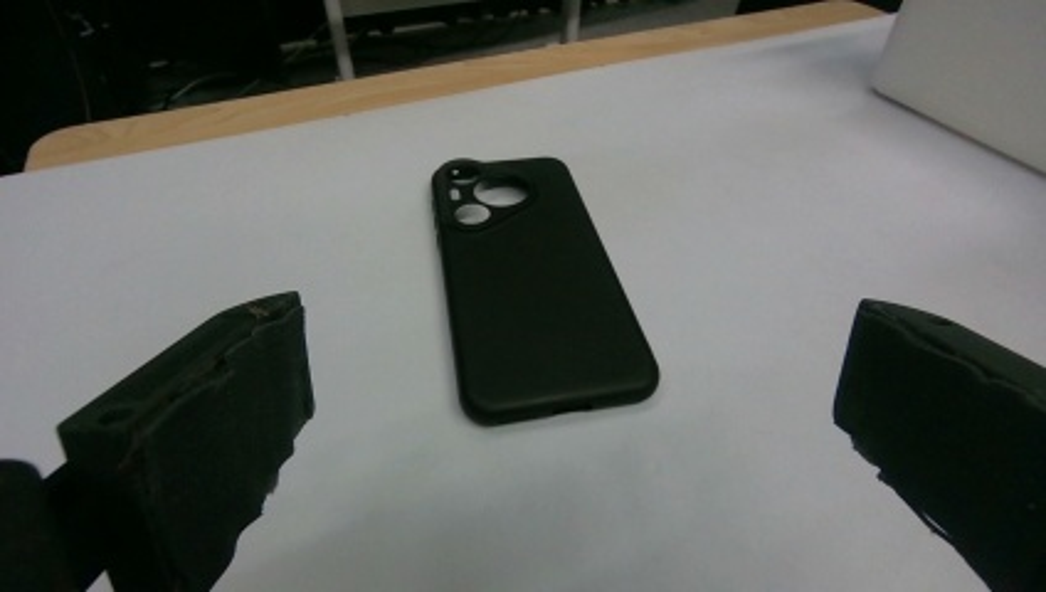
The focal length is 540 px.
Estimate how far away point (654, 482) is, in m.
0.185
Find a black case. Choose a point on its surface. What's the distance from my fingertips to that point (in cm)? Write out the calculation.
Where the fingertips would meet: at (568, 332), depth ≈ 11.4 cm
Black case: at (536, 284), depth ≈ 23.6 cm
Forward = object depth - fingertip depth = 23.6 - 11.4 = 12.2 cm
Right of the fingertips ≈ -0.4 cm
Down from the fingertips ≈ -1.3 cm
Straight-line distance = √(forward² + right² + down²) = √(12.2² + (-0.4)² + (-1.3)²) = 12.3 cm
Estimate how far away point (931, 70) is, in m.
0.357
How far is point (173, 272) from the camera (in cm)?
25.0
